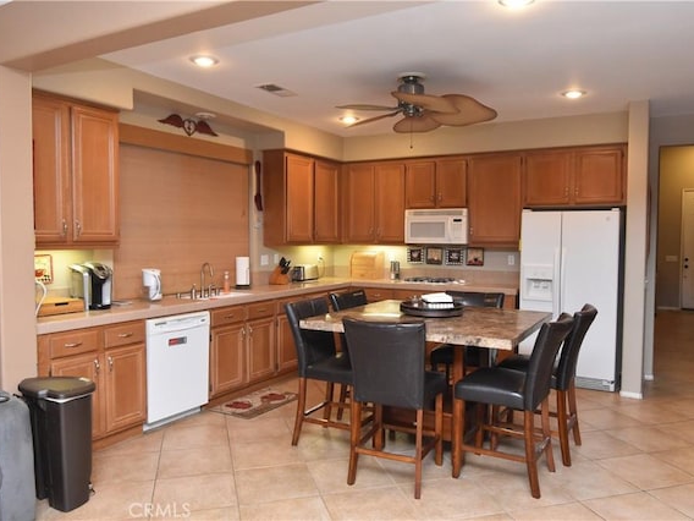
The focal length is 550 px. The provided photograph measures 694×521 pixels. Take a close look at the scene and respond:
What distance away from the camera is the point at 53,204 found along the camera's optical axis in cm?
346

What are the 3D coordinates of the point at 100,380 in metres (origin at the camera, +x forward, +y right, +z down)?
(3.50, -1.55, 0.76)

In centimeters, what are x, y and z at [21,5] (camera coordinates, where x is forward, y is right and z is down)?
(283, -166, -130)

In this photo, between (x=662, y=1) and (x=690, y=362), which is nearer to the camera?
(x=662, y=1)

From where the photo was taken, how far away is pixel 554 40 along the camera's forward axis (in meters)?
3.29

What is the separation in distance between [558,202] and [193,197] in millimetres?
3489

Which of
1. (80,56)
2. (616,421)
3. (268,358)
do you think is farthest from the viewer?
(268,358)

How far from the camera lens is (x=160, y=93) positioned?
13.5 ft

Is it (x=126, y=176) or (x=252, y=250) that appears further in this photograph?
(x=252, y=250)

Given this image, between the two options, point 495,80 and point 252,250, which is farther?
point 252,250

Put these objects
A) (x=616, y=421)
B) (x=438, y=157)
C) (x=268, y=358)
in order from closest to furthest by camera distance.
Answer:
(x=616, y=421)
(x=268, y=358)
(x=438, y=157)

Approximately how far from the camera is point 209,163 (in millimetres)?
5149

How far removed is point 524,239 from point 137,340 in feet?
11.5

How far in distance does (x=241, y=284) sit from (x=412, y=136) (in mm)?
2486

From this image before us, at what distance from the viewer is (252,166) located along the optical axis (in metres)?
5.63

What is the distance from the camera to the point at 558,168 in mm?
5378

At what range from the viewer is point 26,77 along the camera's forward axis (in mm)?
2994

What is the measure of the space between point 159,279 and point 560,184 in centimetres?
381

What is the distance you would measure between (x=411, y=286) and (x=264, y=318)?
5.38 ft

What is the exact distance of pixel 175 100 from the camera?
14.0 ft

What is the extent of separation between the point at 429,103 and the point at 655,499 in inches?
100

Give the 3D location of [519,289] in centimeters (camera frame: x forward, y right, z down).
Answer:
(531, 168, 28)

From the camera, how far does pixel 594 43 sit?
3333mm
